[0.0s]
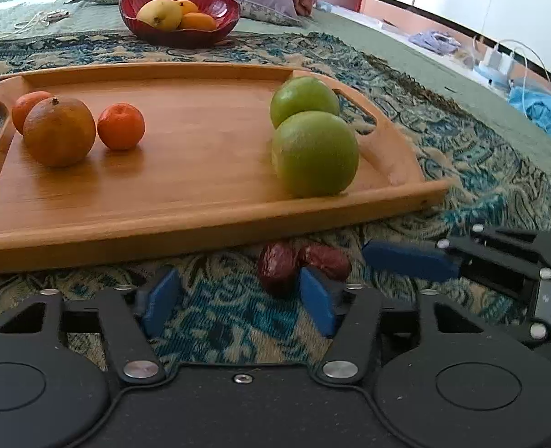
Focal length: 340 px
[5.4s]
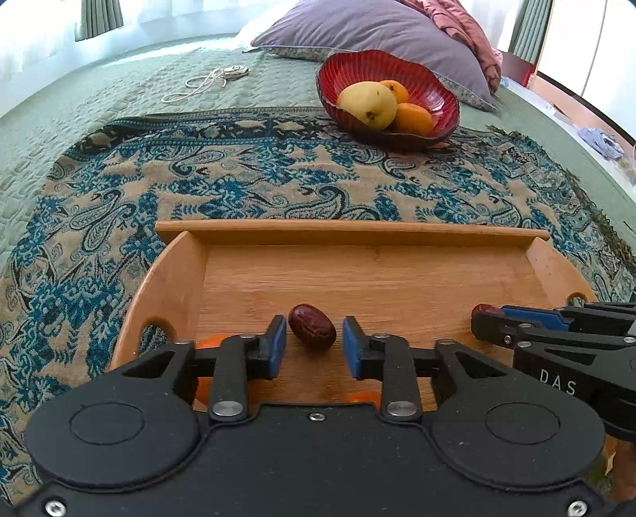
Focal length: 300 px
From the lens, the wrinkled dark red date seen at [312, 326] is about 15.8 cm away.
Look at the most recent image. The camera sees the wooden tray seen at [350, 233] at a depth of 22.1 cm.
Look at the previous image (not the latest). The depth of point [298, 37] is 63.3 cm.
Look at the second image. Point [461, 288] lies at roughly 21.3 cm from the camera.
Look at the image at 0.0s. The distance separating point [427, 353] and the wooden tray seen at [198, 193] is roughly 17.7 cm.
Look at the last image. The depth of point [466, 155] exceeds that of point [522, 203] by 6.7 cm.
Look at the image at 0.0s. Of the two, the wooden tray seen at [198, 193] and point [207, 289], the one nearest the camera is point [207, 289].
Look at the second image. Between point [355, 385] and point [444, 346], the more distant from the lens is point [355, 385].
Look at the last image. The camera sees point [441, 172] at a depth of 34.5 cm.
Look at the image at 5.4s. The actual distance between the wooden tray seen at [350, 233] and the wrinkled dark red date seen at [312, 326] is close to 8.8 cm.
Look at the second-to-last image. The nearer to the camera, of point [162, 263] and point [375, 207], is point [162, 263].
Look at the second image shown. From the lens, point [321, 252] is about 22.1 cm away.
